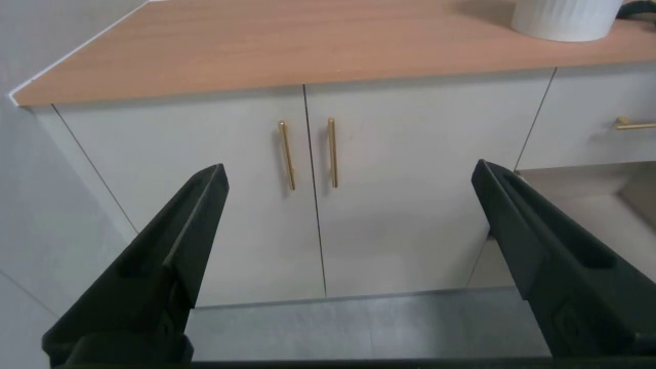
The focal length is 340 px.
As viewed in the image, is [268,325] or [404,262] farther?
[268,325]

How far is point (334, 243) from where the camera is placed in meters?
0.787

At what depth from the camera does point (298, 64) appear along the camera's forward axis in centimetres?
51.0

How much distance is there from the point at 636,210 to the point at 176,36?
107.8cm

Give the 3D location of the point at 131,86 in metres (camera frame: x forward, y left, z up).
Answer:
(0.488, 0.284, 0.150)

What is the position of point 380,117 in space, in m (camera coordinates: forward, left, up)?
(0.565, -0.091, 0.120)

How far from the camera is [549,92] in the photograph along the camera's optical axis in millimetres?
562

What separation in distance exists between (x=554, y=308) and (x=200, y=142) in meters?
0.566

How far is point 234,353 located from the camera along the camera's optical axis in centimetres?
95.1

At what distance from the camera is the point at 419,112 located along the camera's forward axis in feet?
1.853

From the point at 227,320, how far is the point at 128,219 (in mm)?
497

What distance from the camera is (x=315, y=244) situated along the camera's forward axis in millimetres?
784

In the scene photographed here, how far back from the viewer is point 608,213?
30.96 inches

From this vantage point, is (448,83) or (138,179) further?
(138,179)

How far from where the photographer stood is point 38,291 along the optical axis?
524 mm

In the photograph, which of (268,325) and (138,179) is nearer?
(138,179)

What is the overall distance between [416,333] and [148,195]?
80.8cm

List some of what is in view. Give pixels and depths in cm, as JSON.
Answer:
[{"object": "cupboard doors", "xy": [306, 154], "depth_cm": 60.5}]
